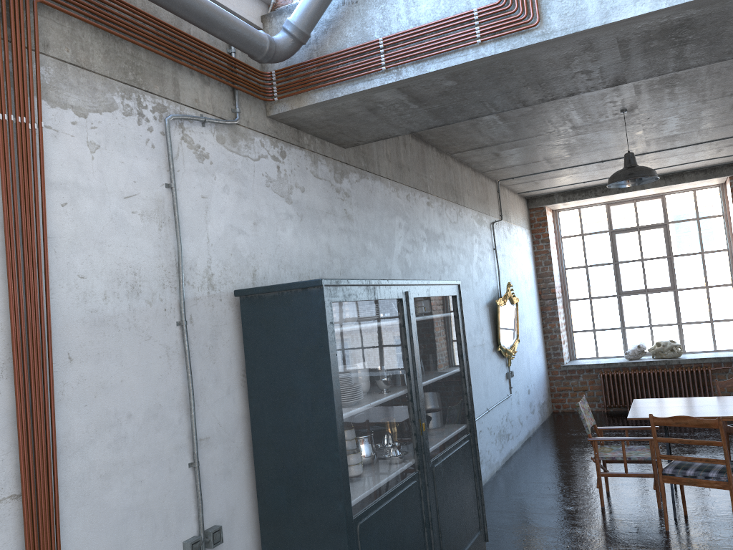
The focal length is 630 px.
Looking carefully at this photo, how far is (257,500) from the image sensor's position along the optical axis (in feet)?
11.7

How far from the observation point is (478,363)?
7.68 meters

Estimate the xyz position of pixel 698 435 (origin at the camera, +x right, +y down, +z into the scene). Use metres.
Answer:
(4.49, 2.18, 8.59)

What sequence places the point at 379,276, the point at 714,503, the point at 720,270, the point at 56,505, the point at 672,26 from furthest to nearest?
the point at 720,270 → the point at 714,503 → the point at 379,276 → the point at 672,26 → the point at 56,505

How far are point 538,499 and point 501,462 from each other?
149cm

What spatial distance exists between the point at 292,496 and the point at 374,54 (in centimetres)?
255

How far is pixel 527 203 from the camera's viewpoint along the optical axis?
11.6m

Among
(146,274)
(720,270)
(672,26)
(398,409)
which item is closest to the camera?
(146,274)

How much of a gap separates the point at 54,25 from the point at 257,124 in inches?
57.1

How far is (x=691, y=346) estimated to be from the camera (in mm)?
11150

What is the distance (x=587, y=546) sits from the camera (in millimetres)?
5230

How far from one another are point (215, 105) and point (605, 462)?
5353 mm

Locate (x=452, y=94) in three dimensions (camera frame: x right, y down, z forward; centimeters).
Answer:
(55, -115, 406)

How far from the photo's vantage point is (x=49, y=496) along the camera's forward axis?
2.40 m

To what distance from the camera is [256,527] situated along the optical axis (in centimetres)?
354

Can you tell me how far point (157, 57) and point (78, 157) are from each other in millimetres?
822

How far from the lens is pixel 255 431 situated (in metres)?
3.48

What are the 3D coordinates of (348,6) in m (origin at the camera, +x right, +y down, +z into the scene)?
(-0.11, -1.63, 3.86)

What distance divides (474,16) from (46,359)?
2.73 metres

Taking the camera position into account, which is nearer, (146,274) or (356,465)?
(146,274)

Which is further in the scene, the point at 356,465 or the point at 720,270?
the point at 720,270

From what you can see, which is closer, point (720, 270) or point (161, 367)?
point (161, 367)

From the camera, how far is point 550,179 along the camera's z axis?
32.7ft
